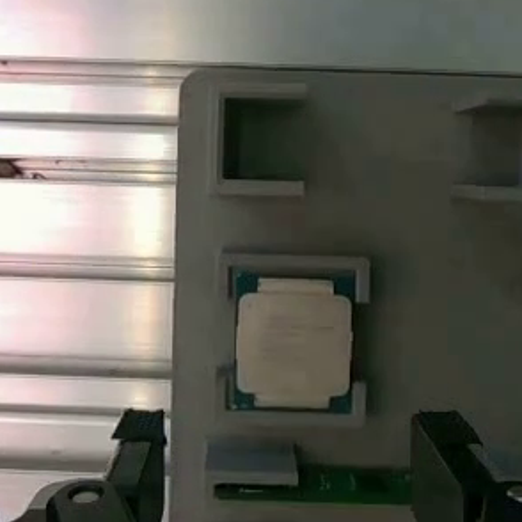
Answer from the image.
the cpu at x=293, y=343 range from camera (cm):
26.2
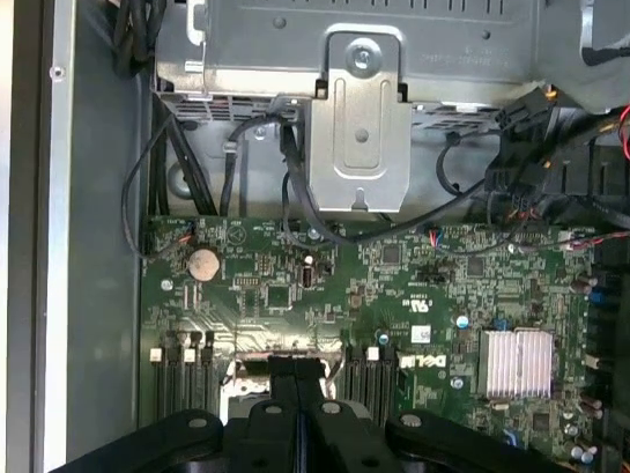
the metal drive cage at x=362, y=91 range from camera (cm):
21.9
